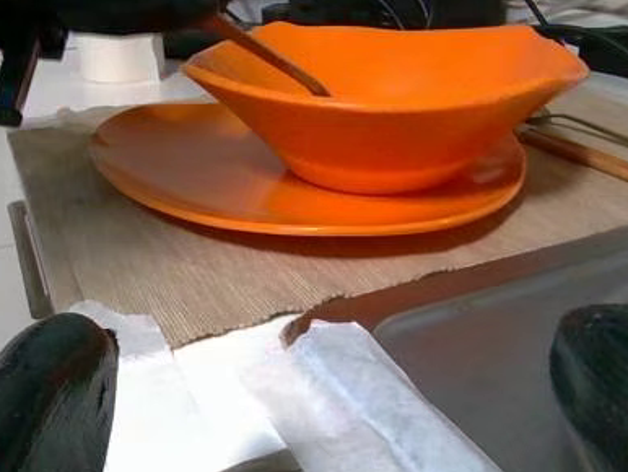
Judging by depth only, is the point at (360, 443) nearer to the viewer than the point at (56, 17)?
yep
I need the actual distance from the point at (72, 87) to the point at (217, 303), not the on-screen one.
40 cm
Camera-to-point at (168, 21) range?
26 cm
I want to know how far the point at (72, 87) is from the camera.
56 cm
